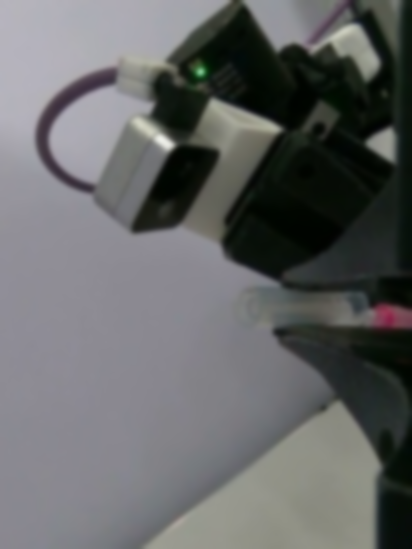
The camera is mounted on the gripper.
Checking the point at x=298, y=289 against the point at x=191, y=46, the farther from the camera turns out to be the point at x=191, y=46.
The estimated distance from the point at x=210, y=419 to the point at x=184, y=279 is 223 millimetres.
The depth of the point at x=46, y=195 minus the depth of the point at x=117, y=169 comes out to 548 millimetres.
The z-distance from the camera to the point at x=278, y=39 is 859 millimetres.
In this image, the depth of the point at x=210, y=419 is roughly 808 millimetres.
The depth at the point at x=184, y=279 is 803 millimetres.
